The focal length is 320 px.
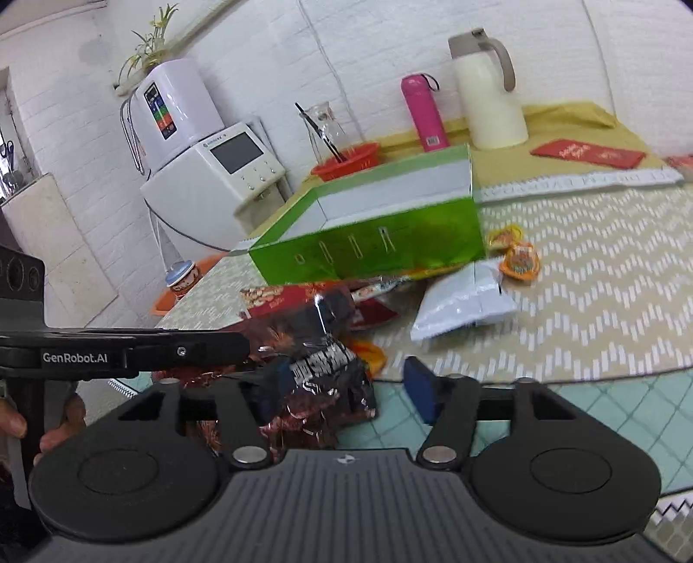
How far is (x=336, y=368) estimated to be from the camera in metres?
0.193

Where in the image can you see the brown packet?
(320, 376)

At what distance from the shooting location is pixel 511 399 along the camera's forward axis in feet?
0.265

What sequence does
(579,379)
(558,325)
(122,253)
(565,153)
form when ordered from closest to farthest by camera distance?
(579,379)
(558,325)
(565,153)
(122,253)

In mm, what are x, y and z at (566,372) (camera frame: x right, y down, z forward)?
(141, 59, 166)

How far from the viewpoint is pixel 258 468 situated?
1.97 inches

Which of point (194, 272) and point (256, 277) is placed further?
point (194, 272)

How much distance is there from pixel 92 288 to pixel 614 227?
4.220ft

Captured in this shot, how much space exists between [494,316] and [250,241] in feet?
1.921

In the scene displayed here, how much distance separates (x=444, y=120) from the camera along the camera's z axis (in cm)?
69.6

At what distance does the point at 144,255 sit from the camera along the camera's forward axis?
3.395 feet

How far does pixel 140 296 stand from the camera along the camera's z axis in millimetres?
1010

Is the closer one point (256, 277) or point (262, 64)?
point (256, 277)

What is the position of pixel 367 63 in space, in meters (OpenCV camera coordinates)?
(0.051, -0.544, 0.674)

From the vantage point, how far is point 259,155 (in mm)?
889

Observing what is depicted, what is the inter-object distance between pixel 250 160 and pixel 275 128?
135 millimetres

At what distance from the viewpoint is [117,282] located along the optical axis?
93.0 centimetres

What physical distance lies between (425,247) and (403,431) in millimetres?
183
